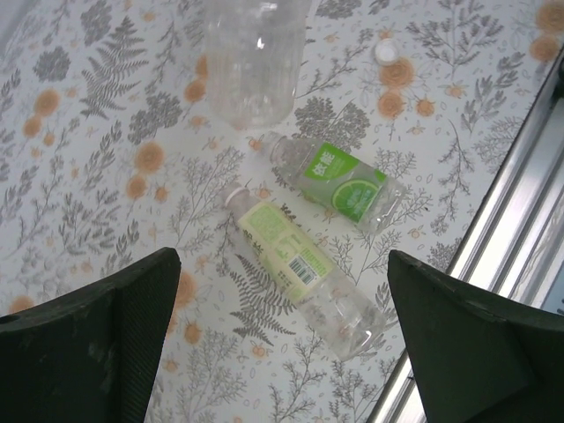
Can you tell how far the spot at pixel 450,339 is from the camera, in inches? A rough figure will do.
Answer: 4 inches
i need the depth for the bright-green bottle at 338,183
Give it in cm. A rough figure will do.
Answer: 34 centimetres
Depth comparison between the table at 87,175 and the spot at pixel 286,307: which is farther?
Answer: the table at 87,175
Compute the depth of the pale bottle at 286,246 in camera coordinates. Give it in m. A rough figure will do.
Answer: 0.34 metres
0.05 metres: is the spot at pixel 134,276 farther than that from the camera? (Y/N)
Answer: Y
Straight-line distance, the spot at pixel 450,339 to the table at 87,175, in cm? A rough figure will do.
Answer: 49 centimetres
